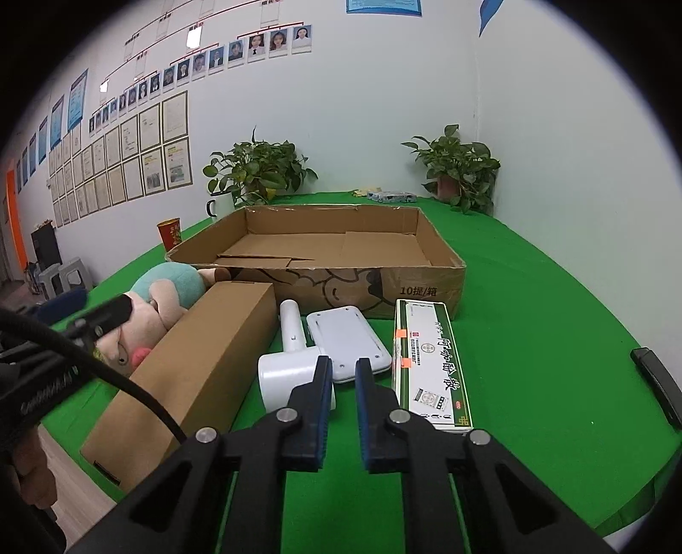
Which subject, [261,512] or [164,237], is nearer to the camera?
[261,512]

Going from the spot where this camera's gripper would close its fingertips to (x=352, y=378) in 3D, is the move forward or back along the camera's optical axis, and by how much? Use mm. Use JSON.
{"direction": "forward", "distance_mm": 98}

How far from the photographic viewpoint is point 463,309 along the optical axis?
0.349m

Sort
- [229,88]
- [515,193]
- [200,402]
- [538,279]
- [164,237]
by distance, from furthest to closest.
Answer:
1. [229,88]
2. [515,193]
3. [164,237]
4. [538,279]
5. [200,402]

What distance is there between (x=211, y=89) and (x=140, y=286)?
1.517 meters

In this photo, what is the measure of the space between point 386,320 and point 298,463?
269 millimetres

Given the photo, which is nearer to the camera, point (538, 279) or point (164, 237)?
point (538, 279)

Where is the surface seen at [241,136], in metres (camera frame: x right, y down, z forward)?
(-0.561, -0.867, 1.169)

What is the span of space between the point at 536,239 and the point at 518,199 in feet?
0.614

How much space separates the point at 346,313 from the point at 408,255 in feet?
0.809

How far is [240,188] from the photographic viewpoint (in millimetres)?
1016

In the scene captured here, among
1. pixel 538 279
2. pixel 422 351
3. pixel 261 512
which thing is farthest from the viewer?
pixel 538 279

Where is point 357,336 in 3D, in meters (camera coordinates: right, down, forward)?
(0.014, 0.044, 0.266)

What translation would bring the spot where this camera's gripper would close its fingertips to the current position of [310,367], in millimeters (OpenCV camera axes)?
(-27, 20, 67)

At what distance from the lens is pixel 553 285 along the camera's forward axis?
1.367 feet

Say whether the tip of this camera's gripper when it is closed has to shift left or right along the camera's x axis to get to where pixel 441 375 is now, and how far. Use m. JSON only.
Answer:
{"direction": "right", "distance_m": 0.081}

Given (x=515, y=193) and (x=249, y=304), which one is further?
(x=515, y=193)

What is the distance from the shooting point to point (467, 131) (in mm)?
1038

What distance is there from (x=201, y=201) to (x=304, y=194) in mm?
685

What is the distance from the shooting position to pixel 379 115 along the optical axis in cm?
107.0

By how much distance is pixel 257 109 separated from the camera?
1.092 metres

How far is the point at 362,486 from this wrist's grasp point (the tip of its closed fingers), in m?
0.106

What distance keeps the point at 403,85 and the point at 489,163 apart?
0.595 meters

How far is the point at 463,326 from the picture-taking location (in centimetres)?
31.4

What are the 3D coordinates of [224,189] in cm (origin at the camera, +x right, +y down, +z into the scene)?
(-56.9, -49.8, 108.3)

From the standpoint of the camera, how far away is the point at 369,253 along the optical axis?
0.499 metres

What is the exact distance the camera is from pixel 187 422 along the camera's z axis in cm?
13.6
